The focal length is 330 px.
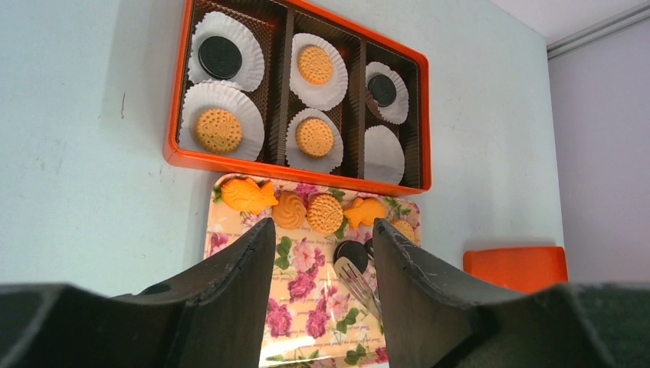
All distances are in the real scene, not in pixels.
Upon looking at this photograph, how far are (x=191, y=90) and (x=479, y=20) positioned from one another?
0.60 metres

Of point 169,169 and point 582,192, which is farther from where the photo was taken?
point 582,192

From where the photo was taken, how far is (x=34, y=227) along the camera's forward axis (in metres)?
0.27

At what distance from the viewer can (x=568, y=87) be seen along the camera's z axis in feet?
2.64

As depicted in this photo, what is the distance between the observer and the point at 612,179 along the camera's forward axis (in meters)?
0.71

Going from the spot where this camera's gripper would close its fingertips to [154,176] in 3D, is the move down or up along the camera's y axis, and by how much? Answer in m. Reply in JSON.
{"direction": "up", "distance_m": 0.026}

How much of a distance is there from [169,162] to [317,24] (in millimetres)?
239

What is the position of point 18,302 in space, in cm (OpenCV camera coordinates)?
(-3.1, 1.2, 3.3)

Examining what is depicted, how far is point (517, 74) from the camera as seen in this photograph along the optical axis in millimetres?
709

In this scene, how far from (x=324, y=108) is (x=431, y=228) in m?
0.25

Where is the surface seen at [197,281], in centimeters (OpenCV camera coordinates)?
(-3.1, 2.3, 7.7)

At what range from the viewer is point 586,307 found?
32mm

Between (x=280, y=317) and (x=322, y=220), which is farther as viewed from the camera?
(x=322, y=220)

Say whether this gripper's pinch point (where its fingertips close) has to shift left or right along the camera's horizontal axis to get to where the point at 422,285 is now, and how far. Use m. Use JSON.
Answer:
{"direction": "right", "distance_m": 0.023}

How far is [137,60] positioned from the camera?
323mm

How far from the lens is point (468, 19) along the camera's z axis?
2.088 feet

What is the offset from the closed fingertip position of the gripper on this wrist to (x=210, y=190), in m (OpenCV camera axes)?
(-0.120, -0.012, 0.195)

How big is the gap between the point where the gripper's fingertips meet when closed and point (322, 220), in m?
0.25

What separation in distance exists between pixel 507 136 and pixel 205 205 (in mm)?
597

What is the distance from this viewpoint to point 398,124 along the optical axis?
0.49 metres

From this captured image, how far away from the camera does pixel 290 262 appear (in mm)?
376

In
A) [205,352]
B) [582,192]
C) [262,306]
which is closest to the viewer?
[205,352]

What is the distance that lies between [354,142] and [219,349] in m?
0.35

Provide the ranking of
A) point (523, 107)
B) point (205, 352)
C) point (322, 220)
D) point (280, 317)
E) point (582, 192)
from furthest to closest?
point (582, 192), point (523, 107), point (322, 220), point (280, 317), point (205, 352)

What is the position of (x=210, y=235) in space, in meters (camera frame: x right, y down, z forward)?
(-0.117, 0.051, 0.332)

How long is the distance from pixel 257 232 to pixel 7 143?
0.916 ft

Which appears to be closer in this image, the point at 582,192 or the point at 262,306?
the point at 262,306
